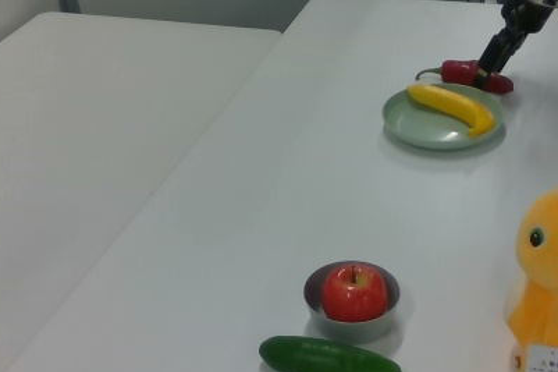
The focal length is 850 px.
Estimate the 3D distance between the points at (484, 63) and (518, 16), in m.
0.092
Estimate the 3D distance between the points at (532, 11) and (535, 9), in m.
0.006
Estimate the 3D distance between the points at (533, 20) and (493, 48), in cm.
7.6
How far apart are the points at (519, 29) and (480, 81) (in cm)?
10.9
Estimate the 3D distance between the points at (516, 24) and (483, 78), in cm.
10.7
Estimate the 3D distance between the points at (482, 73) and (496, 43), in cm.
6.9
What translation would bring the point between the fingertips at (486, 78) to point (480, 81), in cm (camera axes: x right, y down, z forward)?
-2.1, 1.2, -4.5
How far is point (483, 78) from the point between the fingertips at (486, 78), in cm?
5.4
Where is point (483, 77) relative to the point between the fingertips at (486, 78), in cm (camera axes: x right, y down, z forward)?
-1.8, 0.6, -5.2
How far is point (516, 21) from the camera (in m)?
1.390
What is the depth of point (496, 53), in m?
1.403
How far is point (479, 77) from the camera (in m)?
1.457
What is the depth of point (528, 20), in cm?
138.2
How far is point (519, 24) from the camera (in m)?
1.390
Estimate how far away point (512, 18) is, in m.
1.393
